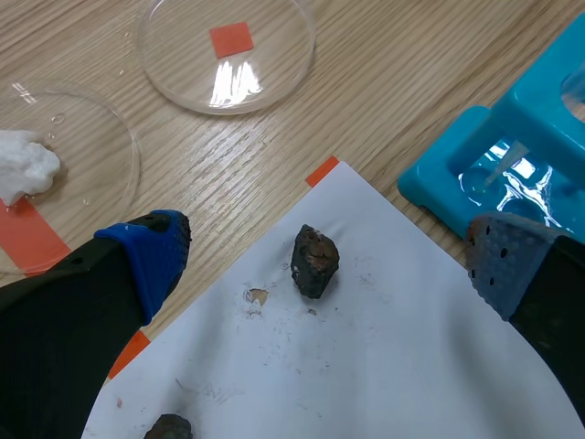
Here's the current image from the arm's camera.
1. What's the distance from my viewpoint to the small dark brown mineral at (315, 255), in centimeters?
about 13.7 centimeters
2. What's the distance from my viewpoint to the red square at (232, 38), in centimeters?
about 19.2 centimeters
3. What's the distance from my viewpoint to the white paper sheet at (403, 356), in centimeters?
about 14.7 centimeters
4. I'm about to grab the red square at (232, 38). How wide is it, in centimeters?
about 2.0 centimeters
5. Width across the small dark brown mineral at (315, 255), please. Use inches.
about 0.7 inches
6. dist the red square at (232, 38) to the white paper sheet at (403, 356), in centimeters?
about 17.9 centimeters
